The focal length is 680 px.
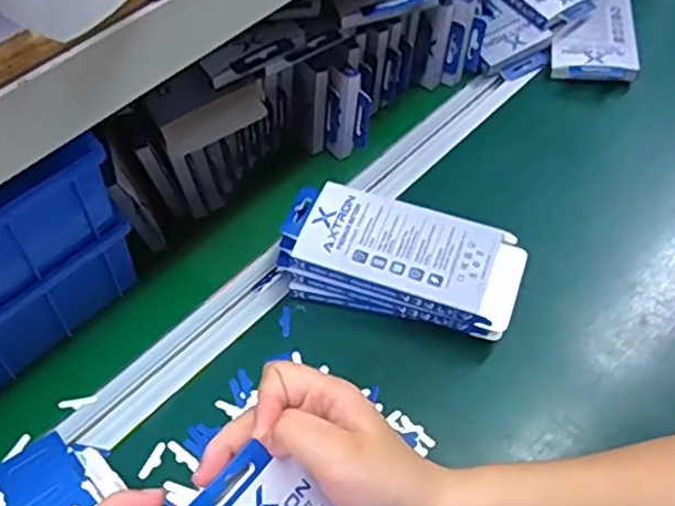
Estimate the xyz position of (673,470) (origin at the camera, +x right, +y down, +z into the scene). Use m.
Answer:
(0.177, 0.116, 0.349)

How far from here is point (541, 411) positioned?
450 millimetres

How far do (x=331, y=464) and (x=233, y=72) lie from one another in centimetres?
30.7

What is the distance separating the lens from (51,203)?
426 mm

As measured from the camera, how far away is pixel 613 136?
0.62 metres

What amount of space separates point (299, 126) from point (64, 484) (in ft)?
1.13

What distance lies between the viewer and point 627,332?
49.3 cm

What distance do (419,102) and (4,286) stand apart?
0.41 metres

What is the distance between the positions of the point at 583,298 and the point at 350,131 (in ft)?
0.77

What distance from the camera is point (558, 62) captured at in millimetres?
675

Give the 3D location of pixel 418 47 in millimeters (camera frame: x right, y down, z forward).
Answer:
(71, -176, 651)

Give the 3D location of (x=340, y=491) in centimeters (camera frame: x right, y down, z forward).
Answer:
(0.1, 11.1, 30.1)

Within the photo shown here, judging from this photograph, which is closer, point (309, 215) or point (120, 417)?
point (120, 417)

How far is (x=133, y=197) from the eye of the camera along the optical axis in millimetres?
501

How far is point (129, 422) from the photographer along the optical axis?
441 mm

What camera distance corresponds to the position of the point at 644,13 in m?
0.72

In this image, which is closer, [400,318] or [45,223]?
[45,223]

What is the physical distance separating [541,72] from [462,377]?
342 mm

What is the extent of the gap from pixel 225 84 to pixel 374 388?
23.8 cm

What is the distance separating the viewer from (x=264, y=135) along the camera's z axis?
0.59 metres
